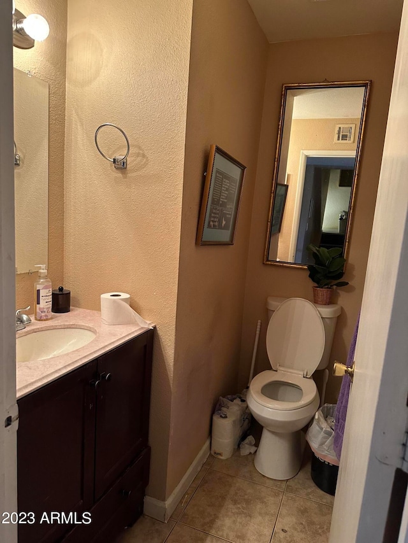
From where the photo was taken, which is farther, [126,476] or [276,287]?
[276,287]

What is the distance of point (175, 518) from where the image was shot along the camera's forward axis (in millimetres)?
1721

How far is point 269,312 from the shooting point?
2.50 meters

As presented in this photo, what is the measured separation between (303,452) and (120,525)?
1.25 meters

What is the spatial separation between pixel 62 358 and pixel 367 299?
0.94m

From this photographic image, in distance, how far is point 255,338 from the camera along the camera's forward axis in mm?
2576

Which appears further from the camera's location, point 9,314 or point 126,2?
point 126,2

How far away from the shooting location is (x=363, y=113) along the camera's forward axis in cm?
227

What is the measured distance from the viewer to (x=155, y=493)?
5.64 feet

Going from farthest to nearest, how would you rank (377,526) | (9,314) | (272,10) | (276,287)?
(276,287) → (272,10) → (9,314) → (377,526)

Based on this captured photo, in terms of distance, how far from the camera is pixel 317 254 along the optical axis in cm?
235

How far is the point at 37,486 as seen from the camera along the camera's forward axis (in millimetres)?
1046

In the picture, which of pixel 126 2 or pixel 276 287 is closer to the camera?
pixel 126 2

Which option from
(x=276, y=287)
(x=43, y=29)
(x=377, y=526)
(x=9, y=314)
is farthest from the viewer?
(x=276, y=287)

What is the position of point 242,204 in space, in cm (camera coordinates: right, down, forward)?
(25, -44, 233)

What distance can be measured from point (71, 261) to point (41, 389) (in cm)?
84

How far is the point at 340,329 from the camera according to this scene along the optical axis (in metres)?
2.44

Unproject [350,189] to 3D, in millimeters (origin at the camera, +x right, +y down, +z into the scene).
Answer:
(945, -531, 2342)

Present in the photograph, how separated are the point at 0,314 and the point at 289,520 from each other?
1794mm

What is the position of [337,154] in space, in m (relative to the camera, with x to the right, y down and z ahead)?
(0.87, -0.76, 2.35)

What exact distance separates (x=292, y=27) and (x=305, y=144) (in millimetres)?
696

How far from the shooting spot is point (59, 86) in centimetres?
162

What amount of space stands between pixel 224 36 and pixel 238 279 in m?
1.40
